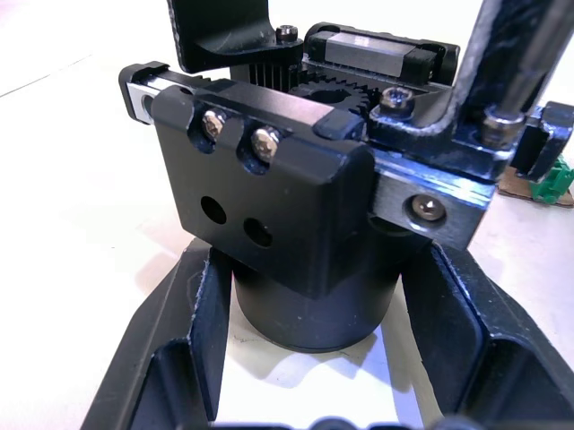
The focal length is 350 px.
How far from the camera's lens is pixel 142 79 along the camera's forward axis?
0.246ft

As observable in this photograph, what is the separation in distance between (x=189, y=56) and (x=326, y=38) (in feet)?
0.10

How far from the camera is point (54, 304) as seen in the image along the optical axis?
0.349 ft

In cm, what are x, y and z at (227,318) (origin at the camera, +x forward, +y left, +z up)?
(8.1, 1.4, -2.4)

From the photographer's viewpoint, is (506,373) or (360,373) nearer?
(506,373)

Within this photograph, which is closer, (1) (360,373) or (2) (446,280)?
(2) (446,280)

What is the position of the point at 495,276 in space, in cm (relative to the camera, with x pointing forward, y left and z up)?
(11.4, -6.8, -2.0)

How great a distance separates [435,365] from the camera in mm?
71

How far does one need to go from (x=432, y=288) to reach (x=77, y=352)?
0.09 meters

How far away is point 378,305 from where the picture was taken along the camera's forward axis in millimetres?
83

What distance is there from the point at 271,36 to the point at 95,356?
0.09 metres

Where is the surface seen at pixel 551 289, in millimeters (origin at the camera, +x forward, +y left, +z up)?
(109, -83, -23)

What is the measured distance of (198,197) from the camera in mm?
64

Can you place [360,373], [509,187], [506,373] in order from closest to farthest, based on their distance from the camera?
[506,373], [360,373], [509,187]

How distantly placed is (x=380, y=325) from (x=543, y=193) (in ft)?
0.31

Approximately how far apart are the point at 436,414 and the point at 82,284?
108 millimetres

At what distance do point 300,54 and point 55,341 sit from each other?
0.329ft

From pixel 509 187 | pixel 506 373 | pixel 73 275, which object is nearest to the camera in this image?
pixel 506 373

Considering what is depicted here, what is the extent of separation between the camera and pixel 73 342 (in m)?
0.10

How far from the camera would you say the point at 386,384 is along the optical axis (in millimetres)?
88

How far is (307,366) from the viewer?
0.301 feet

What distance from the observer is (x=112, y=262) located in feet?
0.38

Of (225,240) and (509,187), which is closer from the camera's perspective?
(225,240)
